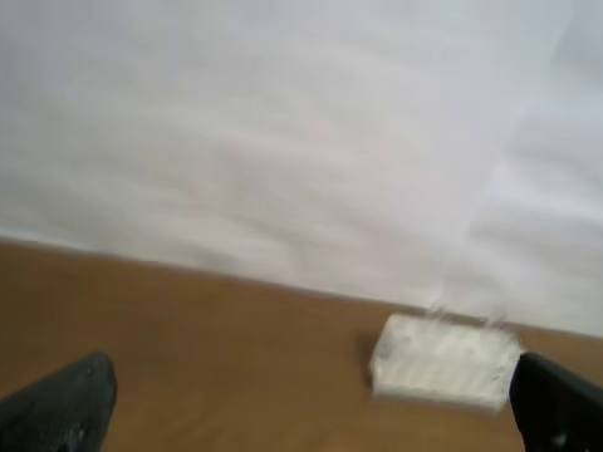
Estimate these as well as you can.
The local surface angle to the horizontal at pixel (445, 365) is 88 deg.
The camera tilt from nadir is 59 deg.
